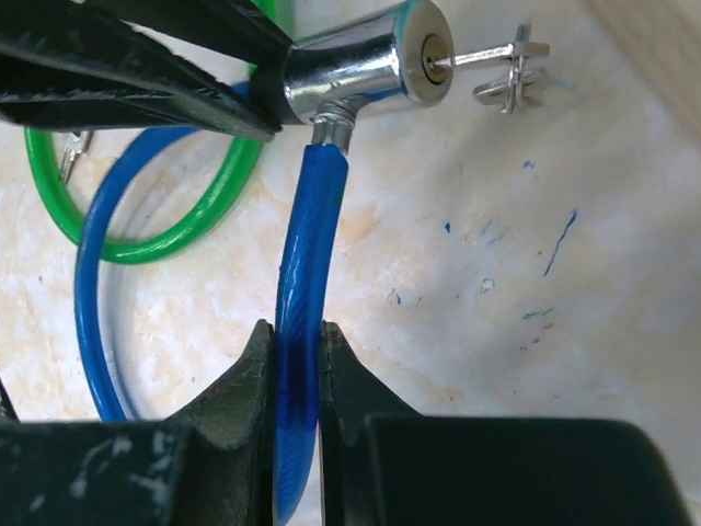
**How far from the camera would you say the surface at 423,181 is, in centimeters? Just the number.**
18.7

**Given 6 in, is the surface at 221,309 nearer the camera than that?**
no

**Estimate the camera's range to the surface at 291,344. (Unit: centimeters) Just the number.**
11.8

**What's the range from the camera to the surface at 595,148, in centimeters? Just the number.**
16.2

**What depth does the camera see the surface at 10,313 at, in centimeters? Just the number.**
30.7

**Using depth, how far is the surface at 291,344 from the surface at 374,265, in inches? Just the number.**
3.3

